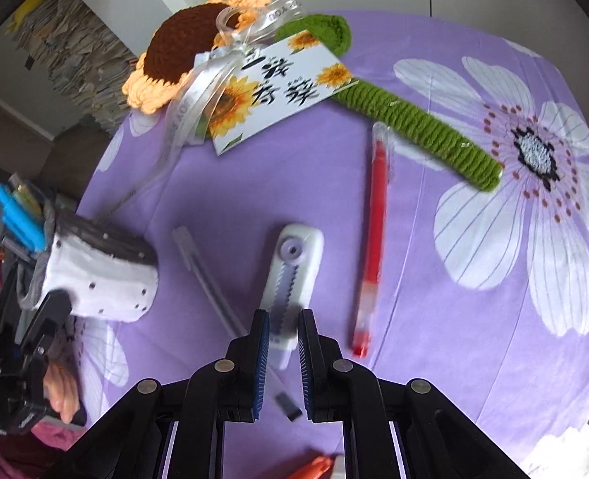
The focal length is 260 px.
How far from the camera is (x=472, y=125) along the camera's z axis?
14.0cm

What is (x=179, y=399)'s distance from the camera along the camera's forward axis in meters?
0.063

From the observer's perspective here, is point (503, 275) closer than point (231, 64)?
Yes

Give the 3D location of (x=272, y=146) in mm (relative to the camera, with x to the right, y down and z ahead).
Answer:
(-15, -68, 178)

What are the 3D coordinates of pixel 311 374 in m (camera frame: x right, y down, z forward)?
(0.006, 0.044, 0.075)

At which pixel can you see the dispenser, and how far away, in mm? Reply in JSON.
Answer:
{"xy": [293, 274], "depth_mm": 132}

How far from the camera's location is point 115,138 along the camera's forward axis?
27.4cm

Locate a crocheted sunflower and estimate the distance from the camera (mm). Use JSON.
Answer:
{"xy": [188, 46], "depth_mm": 185}

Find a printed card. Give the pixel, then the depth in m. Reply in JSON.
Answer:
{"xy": [274, 88], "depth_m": 0.161}

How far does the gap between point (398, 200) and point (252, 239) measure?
92 mm

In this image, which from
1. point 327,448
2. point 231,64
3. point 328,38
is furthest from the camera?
point 328,38

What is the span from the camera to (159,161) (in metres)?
0.212

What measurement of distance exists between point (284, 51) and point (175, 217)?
0.161m

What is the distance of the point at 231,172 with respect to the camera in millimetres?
182

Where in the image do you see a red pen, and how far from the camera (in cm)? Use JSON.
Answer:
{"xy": [374, 237], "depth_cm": 13.3}

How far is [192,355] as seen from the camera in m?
0.145

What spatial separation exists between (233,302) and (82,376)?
0.216 meters

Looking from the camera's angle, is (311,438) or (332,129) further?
(332,129)

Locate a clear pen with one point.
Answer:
(213, 282)

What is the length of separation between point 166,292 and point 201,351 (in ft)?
0.170

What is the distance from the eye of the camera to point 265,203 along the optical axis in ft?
0.540

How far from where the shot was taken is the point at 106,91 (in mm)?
812
